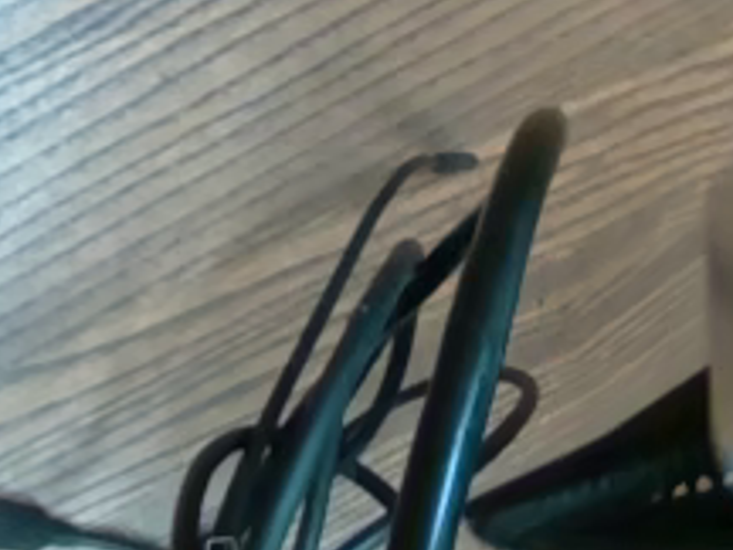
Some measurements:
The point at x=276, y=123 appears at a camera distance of 0.378 metres.
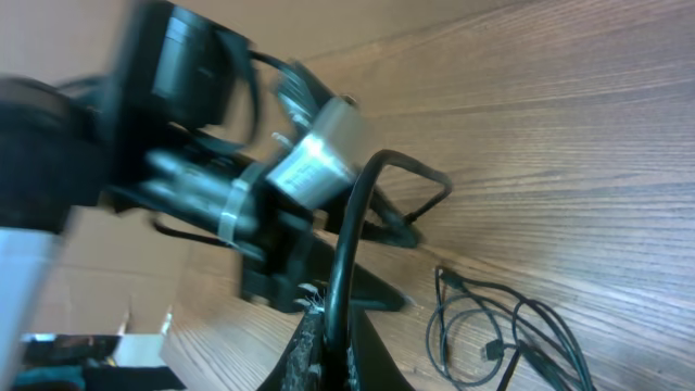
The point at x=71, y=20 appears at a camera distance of 0.733 metres.
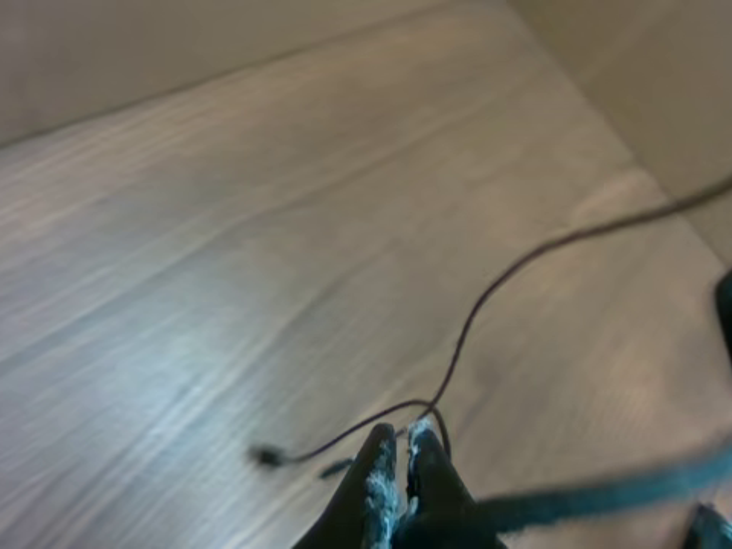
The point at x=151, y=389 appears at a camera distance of 0.415 metres.
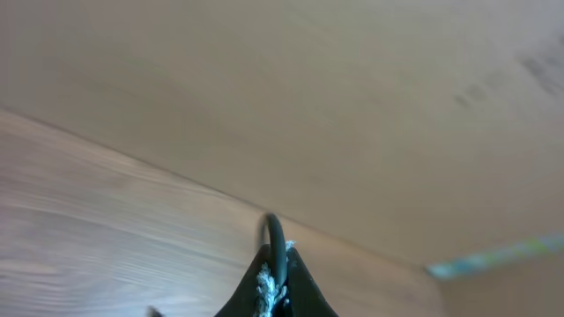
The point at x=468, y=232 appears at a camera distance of 0.953 metres.
